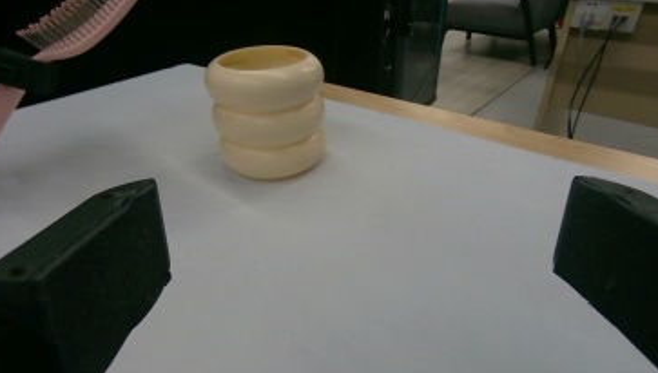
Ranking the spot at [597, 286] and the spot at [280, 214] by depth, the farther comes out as the spot at [280, 214].
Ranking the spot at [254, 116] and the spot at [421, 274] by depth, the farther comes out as the spot at [254, 116].
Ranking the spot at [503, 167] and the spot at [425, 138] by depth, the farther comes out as the spot at [425, 138].
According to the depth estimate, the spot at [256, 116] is 33 cm from the camera.
